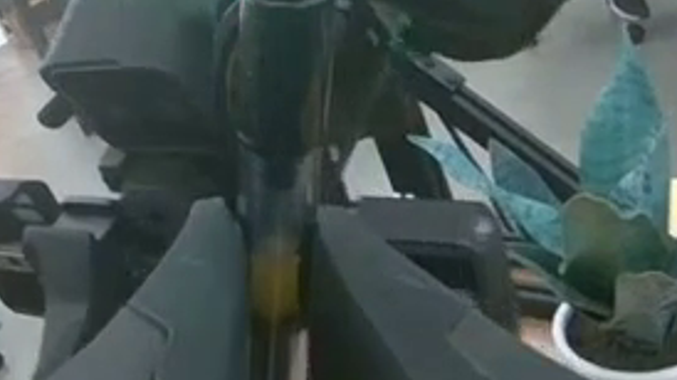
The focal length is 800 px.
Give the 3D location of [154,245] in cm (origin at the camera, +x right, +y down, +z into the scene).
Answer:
(-5.8, 1.7, 24.7)

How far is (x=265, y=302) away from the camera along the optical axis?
3.82 inches

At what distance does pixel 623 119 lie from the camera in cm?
50.3

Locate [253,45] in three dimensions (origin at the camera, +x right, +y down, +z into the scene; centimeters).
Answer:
(-0.9, -1.6, 8.6)

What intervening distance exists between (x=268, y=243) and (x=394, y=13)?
0.647 ft

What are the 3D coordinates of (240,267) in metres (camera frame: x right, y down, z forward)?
(-0.011, 0.008, 0.084)

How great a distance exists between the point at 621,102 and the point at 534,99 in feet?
8.052

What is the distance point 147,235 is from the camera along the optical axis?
24.6cm

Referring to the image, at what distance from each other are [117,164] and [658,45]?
2.974m

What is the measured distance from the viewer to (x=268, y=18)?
0.084 m

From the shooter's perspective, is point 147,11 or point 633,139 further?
point 633,139

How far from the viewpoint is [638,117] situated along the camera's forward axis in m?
0.499

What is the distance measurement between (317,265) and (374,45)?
0.215 m

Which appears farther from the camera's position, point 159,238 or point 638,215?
point 638,215

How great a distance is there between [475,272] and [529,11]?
130 millimetres

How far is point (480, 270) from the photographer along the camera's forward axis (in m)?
0.187

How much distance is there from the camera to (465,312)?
7.6cm

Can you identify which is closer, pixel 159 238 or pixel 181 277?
pixel 181 277

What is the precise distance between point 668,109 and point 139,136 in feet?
8.456

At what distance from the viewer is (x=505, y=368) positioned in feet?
0.219

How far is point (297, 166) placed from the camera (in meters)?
0.092

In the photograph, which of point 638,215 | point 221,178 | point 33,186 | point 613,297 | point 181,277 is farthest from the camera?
point 613,297

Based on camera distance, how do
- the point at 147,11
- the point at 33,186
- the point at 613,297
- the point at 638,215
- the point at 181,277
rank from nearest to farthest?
1. the point at 181,277
2. the point at 147,11
3. the point at 33,186
4. the point at 638,215
5. the point at 613,297
